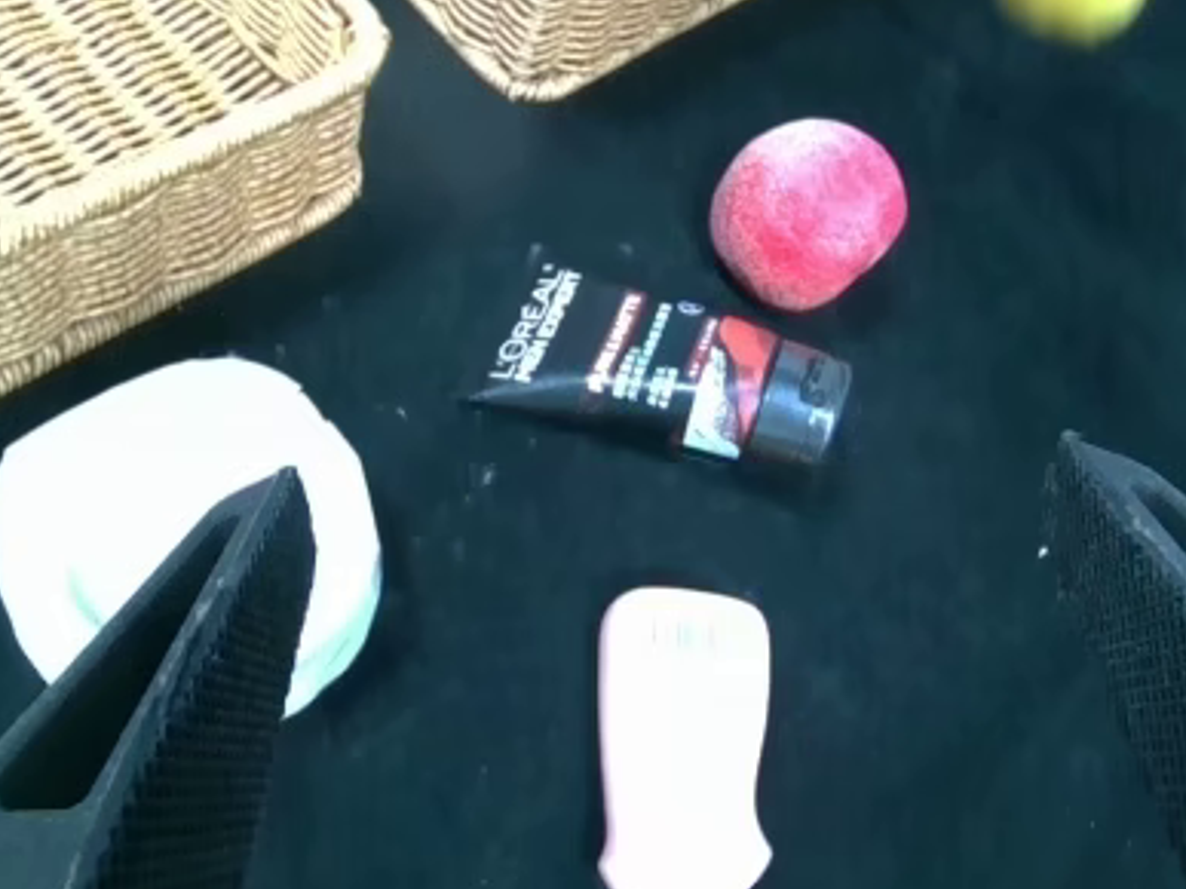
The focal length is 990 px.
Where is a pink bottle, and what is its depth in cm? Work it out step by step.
Pixel: (681, 752)
Endpoints: (602, 789), (755, 789)
Size in the image = 755 - 602 = 153 px
Physical size ≈ 4.6 cm
Depth = focal length × physical size / size in the image = 990 × 4.6 / 153 = 29.8 cm
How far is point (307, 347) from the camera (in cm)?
33.7
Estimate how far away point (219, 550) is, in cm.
10.1
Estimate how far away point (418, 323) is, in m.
0.353
